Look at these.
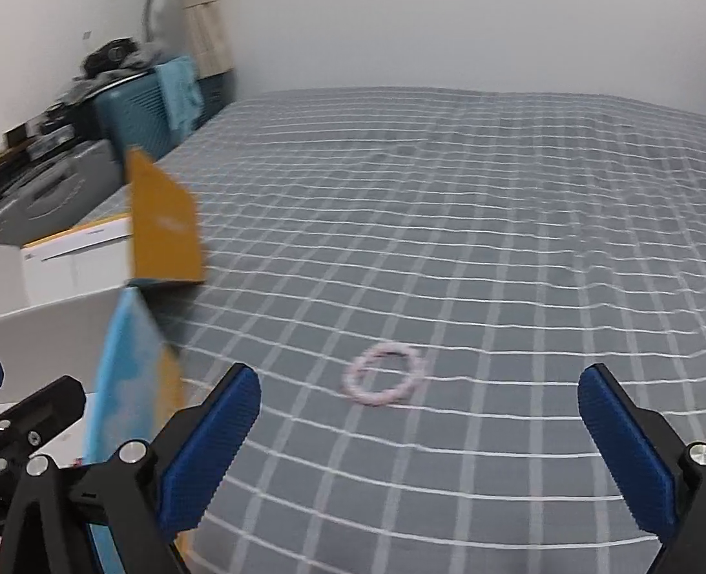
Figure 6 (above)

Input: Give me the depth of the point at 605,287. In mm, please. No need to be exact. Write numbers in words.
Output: Three hundred ninety-six millimetres.
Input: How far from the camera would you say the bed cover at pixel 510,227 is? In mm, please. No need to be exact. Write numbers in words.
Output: Five hundred twenty-nine millimetres.
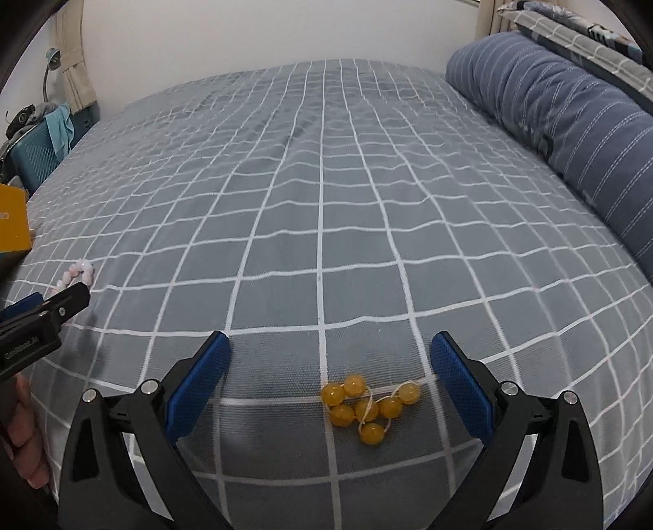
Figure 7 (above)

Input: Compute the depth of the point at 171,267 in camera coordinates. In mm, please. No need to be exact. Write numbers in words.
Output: One hundred fifty-two millimetres.
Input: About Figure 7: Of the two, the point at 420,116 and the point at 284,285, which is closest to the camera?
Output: The point at 284,285.
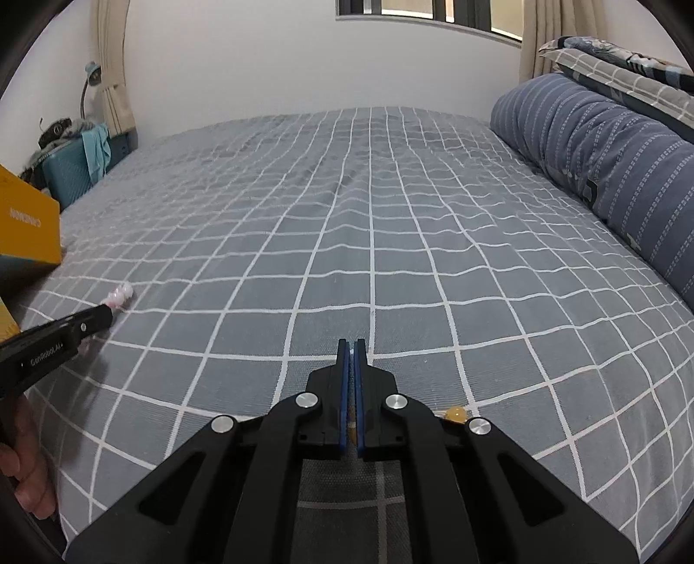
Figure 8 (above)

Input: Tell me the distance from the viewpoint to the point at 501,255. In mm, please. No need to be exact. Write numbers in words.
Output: Two hundred nineteen millimetres.
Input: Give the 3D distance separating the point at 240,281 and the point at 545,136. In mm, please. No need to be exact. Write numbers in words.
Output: Six hundred sixty millimetres.
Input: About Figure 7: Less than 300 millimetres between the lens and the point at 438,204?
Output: Yes.
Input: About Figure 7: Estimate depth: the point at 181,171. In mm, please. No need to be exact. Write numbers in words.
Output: Two hundred sixty-five millimetres.
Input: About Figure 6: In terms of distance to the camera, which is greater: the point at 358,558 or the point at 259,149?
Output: The point at 259,149.
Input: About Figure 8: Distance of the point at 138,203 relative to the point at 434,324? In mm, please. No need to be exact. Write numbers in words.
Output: Five hundred eighty-three millimetres.
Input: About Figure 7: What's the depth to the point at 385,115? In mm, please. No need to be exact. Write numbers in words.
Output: Four hundred one millimetres.
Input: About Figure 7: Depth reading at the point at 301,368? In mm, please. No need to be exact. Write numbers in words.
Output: One hundred eight millimetres.
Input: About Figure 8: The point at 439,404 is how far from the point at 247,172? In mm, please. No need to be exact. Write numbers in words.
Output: Five hundred four millimetres.
